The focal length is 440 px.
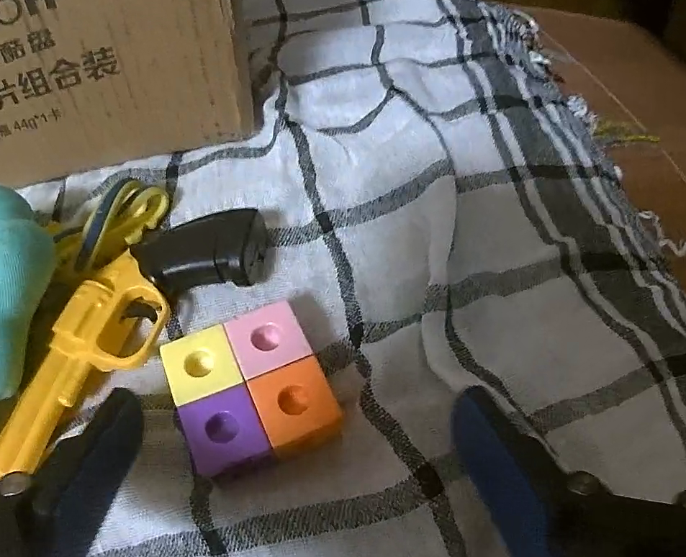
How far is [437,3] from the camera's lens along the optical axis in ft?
0.867

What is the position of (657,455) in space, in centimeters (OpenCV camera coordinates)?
(10.7, 5.8, 11.2)

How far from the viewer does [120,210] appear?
0.472 ft

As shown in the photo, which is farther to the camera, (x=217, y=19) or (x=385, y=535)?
(x=217, y=19)

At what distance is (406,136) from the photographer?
0.169m

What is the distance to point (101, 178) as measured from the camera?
170 mm

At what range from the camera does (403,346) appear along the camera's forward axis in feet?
0.426

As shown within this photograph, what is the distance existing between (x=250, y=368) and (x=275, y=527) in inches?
1.69

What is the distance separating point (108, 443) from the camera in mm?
83

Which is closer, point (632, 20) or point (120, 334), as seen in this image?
point (120, 334)

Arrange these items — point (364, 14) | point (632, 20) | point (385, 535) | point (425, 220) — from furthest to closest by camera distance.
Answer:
point (632, 20) > point (364, 14) > point (425, 220) > point (385, 535)

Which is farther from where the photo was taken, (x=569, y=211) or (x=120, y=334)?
(x=569, y=211)

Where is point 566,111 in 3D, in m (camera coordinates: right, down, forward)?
(0.121, -0.087, 0.203)

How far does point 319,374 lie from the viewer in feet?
0.368

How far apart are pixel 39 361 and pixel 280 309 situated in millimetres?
81

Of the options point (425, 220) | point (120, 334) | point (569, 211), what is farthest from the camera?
point (569, 211)

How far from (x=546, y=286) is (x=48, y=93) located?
0.667ft

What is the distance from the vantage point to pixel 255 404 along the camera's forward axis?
0.107 m

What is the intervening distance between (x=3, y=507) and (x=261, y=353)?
7.5 cm

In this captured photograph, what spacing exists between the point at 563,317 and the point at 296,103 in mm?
148

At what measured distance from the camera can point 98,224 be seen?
133 millimetres

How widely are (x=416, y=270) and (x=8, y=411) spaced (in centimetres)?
14.2

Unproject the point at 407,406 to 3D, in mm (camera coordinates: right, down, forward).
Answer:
(18, 35, 119)
